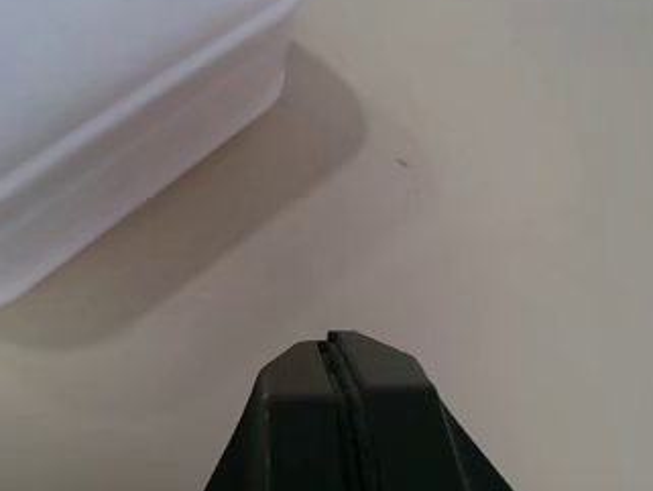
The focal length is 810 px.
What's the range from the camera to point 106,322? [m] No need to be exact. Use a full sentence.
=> Measured from the camera, point 106,322 is 0.11 m away.
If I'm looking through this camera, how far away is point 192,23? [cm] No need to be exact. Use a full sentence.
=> The camera is separated from point 192,23 by 10 cm.
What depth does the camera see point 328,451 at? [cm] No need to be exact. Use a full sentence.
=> Relative to the camera, point 328,451 sits at a depth of 6 cm.
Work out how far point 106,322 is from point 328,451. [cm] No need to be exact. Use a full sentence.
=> Measured point to point, point 106,322 and point 328,451 are 5 cm apart.
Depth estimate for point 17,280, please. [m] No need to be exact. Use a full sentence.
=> From where the picture was taken, point 17,280 is about 0.10 m away.
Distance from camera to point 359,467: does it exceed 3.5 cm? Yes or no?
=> yes
